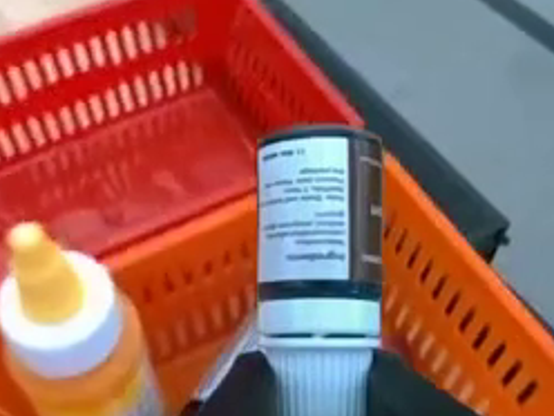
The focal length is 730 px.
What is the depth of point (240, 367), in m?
0.101
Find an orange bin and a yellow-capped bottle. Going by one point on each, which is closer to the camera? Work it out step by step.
Orange bin: at (470, 336), depth ≈ 22.4 cm
Yellow-capped bottle: at (77, 363), depth ≈ 16.5 cm
Comparison: 16.5 < 22.4
Answer: yellow-capped bottle
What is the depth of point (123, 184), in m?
0.306
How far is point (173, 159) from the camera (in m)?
0.313
